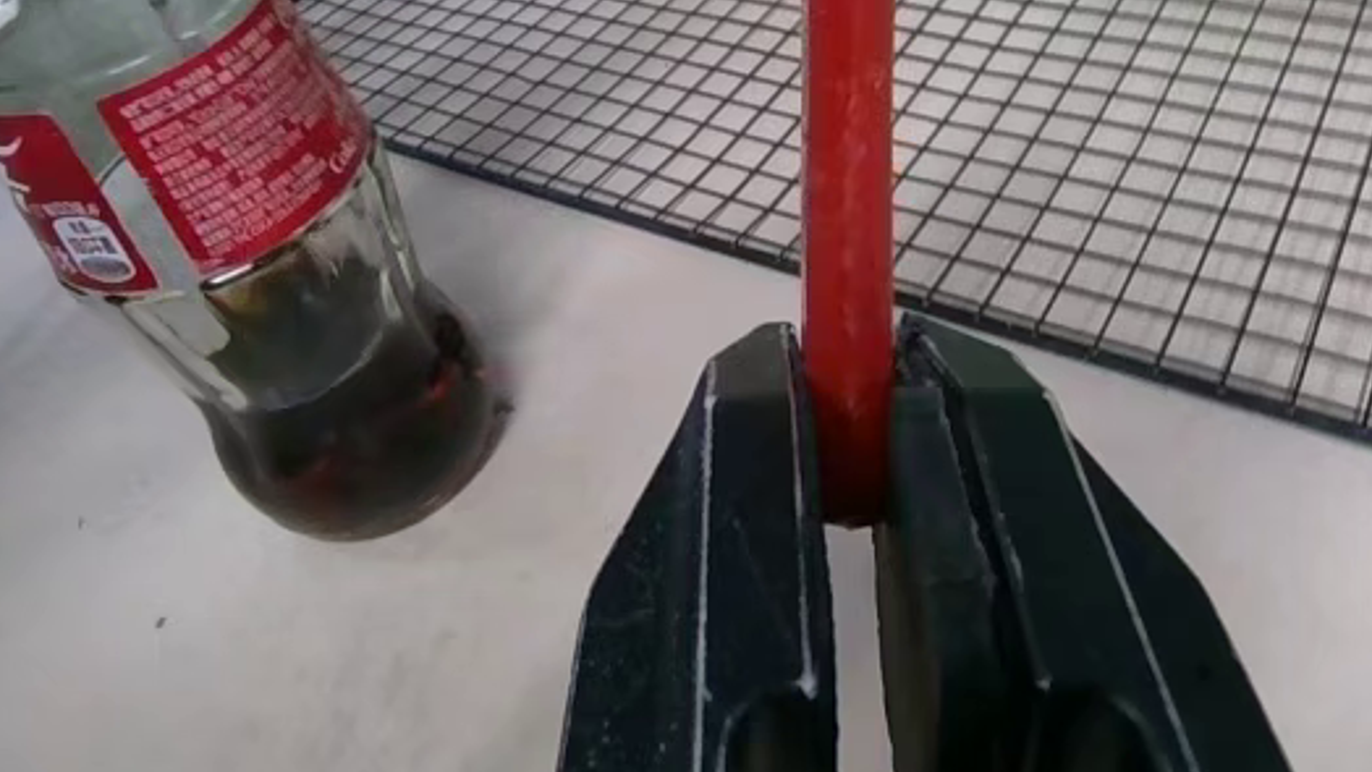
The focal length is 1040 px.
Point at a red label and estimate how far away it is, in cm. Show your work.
Pixel: (244, 142)
Edges: (153, 196), (336, 78)
Apparent size = sqrt((336 - 153)^2 + (196 - 78)^2) = 218 px
Actual size ≈ 3.7 cm
Distance = focal length * actual size / apparent size = 1040 * 3.7 / 218 = 17.7 cm
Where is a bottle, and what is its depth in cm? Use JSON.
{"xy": [192, 171], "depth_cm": 16.3}
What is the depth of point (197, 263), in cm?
16.9
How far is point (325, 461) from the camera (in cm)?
20.3
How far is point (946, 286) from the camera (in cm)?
24.3
